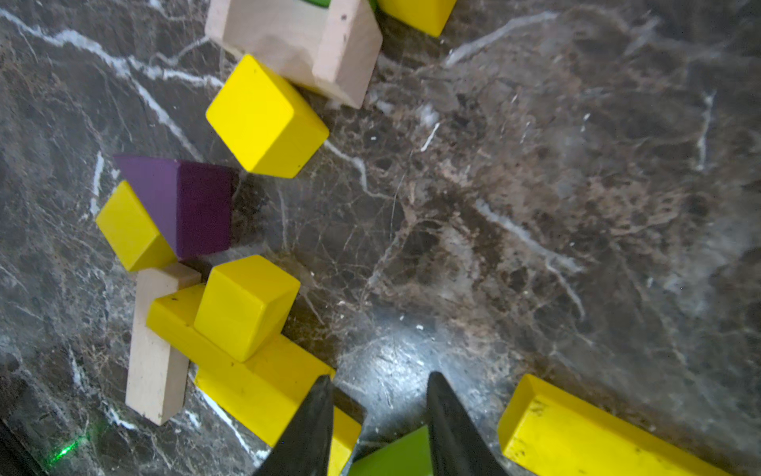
Q: To shift the view from the yellow bar near (576, 433) toward the lime-green block near (395, 453), should the camera pan right or left?
1) left
2) right
A: 1
Q: If I tell a helper to swap the lime-green block near (395, 453) with the yellow bar near (576, 433), in which direction would they carry the lime-green block near (395, 453) across the image, right or left?
1) left
2) right
A: 2
